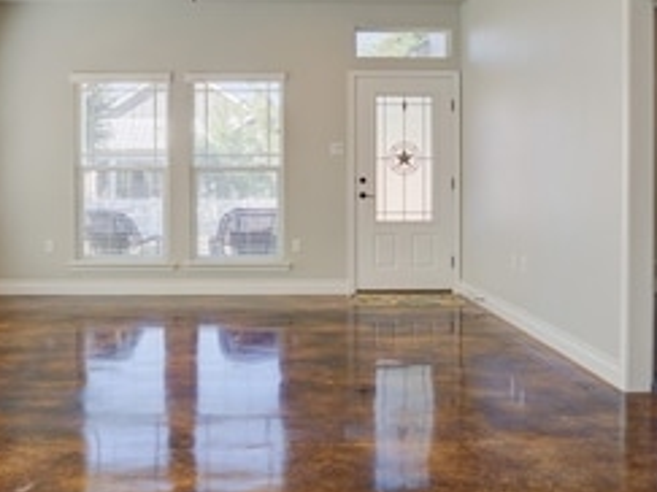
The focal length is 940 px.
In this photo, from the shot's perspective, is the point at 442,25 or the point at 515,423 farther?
the point at 442,25

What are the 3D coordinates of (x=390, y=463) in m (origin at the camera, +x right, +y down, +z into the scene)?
(0.24, 0.84, 3.55)

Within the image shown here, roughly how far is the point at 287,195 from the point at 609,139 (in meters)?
4.48

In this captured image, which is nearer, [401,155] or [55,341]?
[55,341]

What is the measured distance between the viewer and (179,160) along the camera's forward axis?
9097mm

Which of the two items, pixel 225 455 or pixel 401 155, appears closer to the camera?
pixel 225 455

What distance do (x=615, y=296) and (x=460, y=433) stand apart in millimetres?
1511

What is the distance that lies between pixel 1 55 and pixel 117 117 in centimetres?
121

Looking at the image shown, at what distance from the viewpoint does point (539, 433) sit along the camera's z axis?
13.1 feet

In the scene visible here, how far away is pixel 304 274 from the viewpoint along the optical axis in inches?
361

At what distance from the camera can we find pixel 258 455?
12.1 feet

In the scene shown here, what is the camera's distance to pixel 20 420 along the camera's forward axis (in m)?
4.27

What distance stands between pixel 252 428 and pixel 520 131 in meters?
3.81

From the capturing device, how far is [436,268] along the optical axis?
917cm

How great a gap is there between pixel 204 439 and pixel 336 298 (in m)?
4.92

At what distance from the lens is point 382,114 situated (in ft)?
30.0

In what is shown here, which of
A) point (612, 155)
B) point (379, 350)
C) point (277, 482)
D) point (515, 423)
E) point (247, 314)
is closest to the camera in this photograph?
point (277, 482)

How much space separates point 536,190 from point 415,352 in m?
1.53

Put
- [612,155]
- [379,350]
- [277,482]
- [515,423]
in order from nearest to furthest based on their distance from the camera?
[277,482] < [515,423] < [612,155] < [379,350]

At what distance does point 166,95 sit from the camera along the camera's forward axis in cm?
912

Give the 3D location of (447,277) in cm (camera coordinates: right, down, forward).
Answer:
(117, 32, 917)

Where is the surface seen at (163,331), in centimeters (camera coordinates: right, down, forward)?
(-121, 64, 692)

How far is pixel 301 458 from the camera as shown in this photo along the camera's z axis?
3635mm
